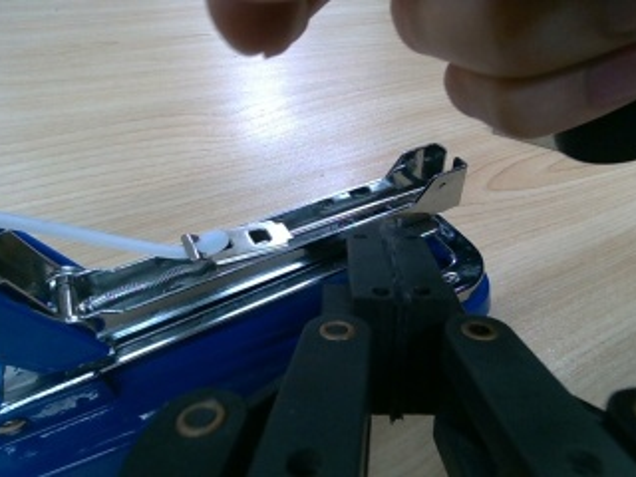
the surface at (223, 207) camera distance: 16.9 cm
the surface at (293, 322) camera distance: 9.1 cm
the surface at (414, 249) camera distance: 9.1 cm
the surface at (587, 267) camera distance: 14.6 cm
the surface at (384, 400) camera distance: 7.8 cm
